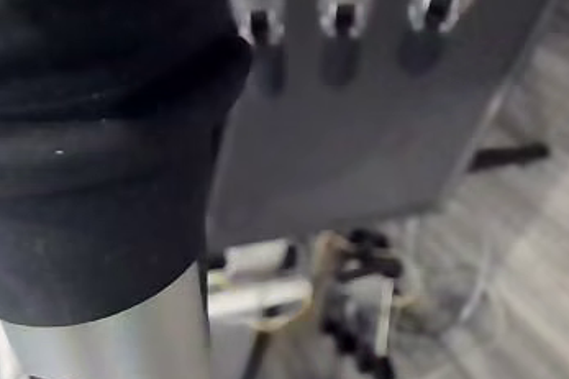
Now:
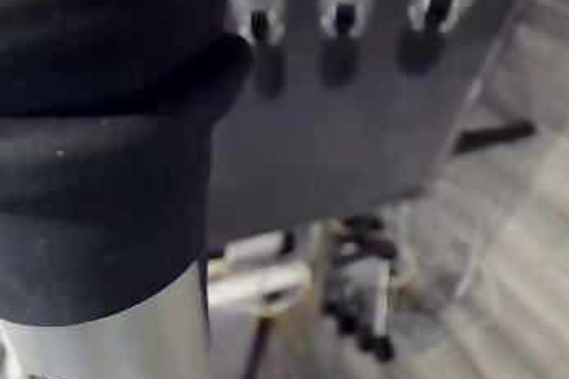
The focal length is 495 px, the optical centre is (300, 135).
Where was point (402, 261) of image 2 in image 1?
[407, 280]
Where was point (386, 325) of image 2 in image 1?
[386, 346]
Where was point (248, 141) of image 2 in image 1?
[269, 143]
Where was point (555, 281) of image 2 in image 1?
[564, 307]
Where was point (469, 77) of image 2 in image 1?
[490, 93]
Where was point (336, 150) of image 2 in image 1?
[355, 157]
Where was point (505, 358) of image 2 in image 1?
out of view
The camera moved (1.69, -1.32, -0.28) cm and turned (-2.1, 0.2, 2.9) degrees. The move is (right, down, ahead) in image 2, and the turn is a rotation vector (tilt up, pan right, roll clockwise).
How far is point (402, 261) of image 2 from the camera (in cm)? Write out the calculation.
In image 1: (407, 280)
Lens distortion: small
Corrected for the turn = (407, 280) rotated by (2.1, -0.2, -2.9) degrees = (411, 255)
Disparity in x = 411 − 402 = 9 px, too small to triangulate
Depth by eye ≈ 101.3 cm
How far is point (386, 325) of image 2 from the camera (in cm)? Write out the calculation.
In image 1: (386, 346)
Lens distortion: small
Corrected for the turn = (386, 346) rotated by (2.1, -0.2, -2.9) degrees = (393, 320)
Disparity in x = 393 − 386 = 7 px, too small to triangulate
Depth by eye ≈ 109.3 cm
